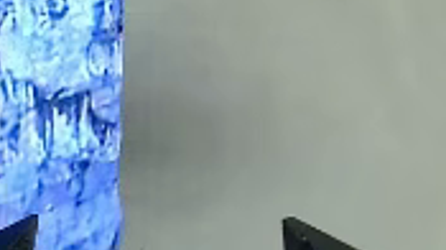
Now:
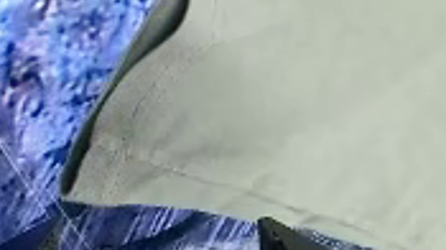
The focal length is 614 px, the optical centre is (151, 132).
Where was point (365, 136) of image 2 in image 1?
[333, 162]
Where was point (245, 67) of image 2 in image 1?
[189, 127]
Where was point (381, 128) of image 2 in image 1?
[347, 153]
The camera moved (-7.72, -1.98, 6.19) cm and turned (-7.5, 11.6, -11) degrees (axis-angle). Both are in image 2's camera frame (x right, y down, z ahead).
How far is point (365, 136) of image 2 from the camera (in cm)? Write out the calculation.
In image 1: (333, 162)
Lens distortion: small
Corrected for the turn = (333, 162) rotated by (7.5, -11.6, 11) degrees = (203, 103)
Disparity in x = 203 - 365 = -162 px
Pixels from centre = 203 - 151 = 52 px
Depth = (focal length × move right - pixels from centre × move ahead) / disparity = (614 × (-7.72) - 52 × 6.19) / (-162) = (-4740.08 - 321.88) / (-162) = -5061.96 / (-162) = 31.2 cm
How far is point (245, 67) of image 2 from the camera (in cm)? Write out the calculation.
In image 1: (189, 127)
Lens distortion: small
Corrected for the turn = (189, 127) rotated by (7.5, -11.6, 11) degrees = (73, 41)
Disparity in x = 73 - 245 = -172 px
Pixels from centre = 73 - 151 = -78 px
Depth = (focal length × move right - pixels from centre × move ahead) / disparity = (614 × (-7.72) - (-78) × 6.19) / (-172) = (-4740.08 - (-482.82)) / (-172) = -4257.26 / (-172) = 24.8 cm
